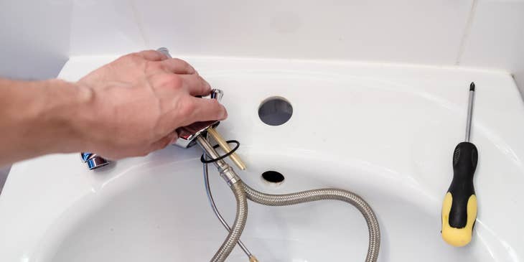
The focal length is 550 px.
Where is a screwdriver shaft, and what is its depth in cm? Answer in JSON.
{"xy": [469, 110], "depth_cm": 54.3}
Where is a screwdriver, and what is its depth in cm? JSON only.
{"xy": [461, 189], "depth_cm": 49.0}
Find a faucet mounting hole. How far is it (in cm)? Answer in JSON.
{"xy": [275, 110], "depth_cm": 60.8}
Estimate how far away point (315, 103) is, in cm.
58.1
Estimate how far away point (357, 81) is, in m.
0.590
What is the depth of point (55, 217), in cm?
53.6
